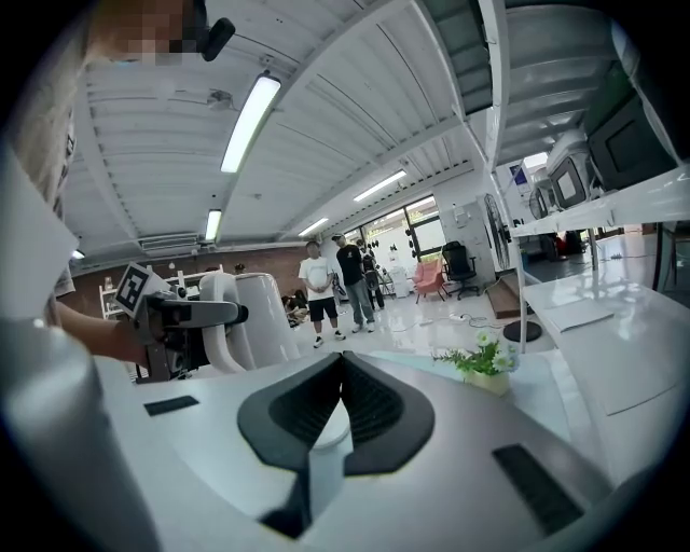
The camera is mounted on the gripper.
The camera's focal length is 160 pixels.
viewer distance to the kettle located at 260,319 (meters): 0.3
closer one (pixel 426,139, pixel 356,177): pixel 426,139
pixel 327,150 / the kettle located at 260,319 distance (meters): 2.7
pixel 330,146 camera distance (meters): 2.0
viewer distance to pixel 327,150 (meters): 2.1
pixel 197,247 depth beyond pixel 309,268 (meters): 0.6
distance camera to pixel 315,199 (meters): 3.6
